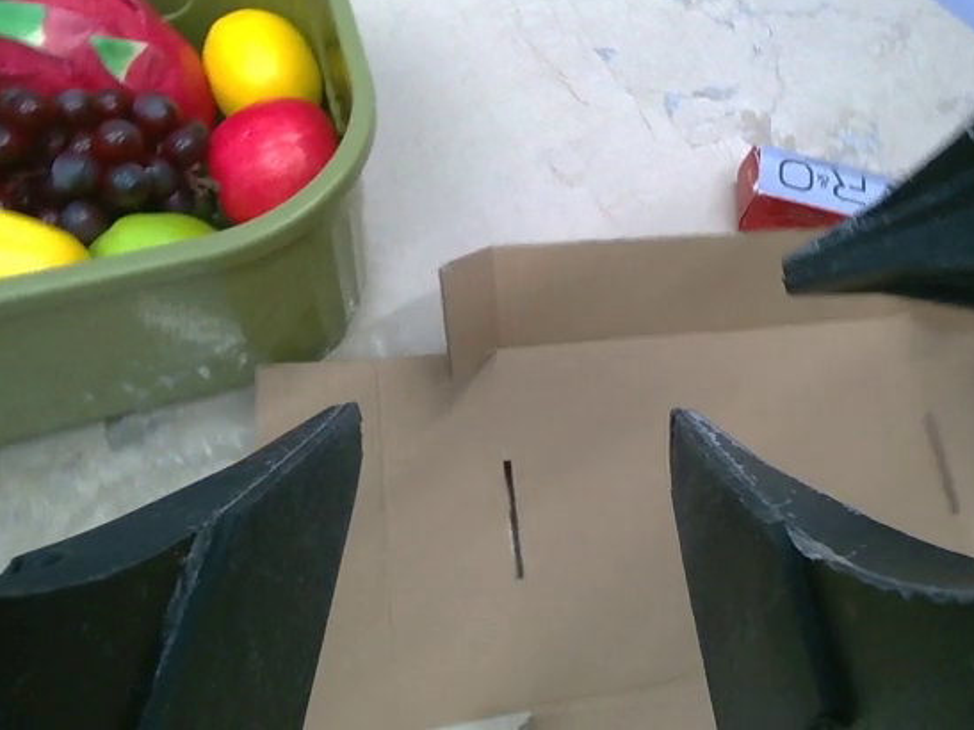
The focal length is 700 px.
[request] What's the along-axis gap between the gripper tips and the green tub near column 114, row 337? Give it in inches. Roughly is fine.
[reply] It's 4 in.
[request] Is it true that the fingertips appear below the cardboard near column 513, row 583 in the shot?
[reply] No.
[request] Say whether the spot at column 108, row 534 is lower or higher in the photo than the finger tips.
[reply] In the photo, the spot at column 108, row 534 appears lower than the finger tips.
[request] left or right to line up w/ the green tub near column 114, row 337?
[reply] Left, as far as I can tell.
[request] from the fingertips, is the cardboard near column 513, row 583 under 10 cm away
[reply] no
